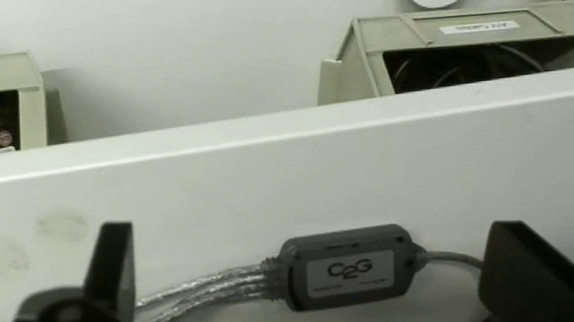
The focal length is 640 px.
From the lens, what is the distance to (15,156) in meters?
0.222

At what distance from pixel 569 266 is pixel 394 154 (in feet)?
0.355

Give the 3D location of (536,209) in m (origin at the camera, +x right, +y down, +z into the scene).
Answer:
(0.100, 0.020, 0.275)

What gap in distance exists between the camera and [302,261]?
0.249m

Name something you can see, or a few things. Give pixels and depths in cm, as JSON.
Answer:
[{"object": "shelf", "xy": [187, 200], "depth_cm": 23.4}]

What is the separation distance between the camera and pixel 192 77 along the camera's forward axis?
1.940 feet

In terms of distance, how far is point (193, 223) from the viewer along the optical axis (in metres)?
0.240

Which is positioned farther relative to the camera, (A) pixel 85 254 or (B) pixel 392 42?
(B) pixel 392 42

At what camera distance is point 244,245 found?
251 millimetres

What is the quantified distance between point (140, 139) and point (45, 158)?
0.034m

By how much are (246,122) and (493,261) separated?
0.106m

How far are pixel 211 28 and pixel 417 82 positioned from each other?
0.594 ft

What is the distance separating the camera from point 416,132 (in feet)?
0.791

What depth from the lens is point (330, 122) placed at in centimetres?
23.6

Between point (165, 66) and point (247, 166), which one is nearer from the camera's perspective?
point (247, 166)

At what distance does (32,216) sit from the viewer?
8.72 inches

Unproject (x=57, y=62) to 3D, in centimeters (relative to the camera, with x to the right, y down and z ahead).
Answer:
(-20.0, -8.6, 55.2)

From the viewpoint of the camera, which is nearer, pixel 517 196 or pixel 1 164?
pixel 1 164
